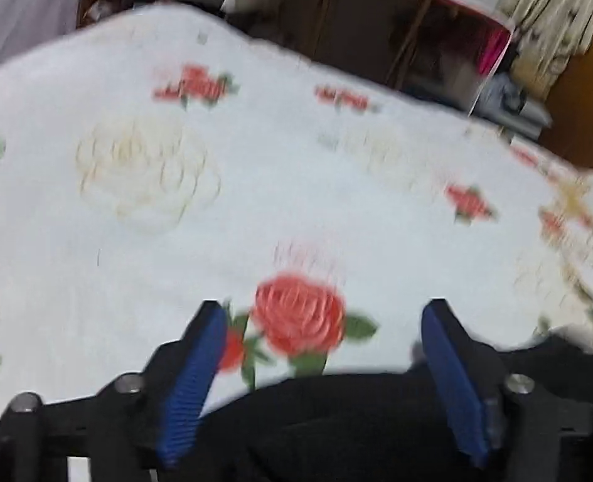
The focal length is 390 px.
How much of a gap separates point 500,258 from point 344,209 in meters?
0.249

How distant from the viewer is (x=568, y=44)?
4.097ft

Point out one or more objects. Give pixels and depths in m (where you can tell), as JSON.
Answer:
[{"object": "white rose-print cover", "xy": [108, 176], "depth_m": 0.394}, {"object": "wooden desk", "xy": [365, 13], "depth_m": 1.402}, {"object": "black garment", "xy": [352, 465]}]

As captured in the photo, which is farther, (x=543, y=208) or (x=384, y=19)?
(x=384, y=19)

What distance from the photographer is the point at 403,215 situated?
519 millimetres

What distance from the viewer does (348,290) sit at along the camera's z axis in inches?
15.37

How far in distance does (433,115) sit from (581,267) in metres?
0.527

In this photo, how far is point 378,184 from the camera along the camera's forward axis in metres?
0.561

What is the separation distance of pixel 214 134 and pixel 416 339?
1.248 ft

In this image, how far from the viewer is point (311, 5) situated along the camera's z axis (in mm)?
1321

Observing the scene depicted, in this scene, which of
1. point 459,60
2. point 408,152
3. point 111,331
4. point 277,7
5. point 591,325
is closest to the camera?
point 111,331

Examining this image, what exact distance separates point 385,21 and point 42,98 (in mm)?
1427

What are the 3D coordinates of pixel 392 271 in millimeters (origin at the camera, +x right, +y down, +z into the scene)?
(109, 36, 430)

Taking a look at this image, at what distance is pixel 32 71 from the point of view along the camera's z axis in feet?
1.410

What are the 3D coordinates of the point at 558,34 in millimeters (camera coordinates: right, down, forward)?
(1166, -901, 1247)

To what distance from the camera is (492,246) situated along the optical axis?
53.0 cm

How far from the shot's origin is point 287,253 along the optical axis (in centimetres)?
40.5

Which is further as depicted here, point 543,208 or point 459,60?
point 459,60
